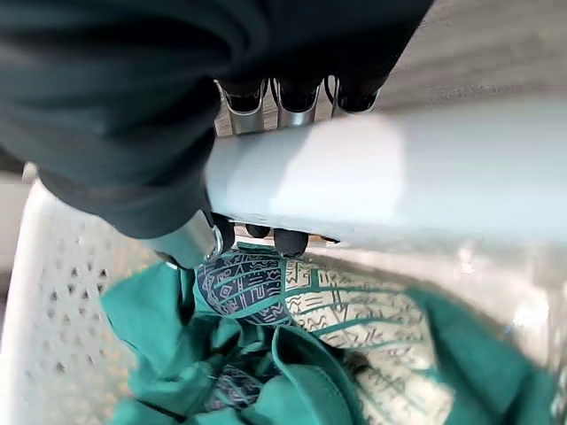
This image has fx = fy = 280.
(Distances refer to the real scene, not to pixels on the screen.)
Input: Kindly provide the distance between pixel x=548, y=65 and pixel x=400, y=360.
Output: 0.575 metres.
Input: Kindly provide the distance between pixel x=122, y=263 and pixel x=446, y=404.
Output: 0.173 metres.
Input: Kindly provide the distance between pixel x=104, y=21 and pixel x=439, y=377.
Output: 0.129 metres.
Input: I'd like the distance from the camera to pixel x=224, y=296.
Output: 0.144 metres.
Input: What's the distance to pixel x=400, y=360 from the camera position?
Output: 0.102 metres.
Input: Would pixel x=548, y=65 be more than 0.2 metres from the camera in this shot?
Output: Yes.
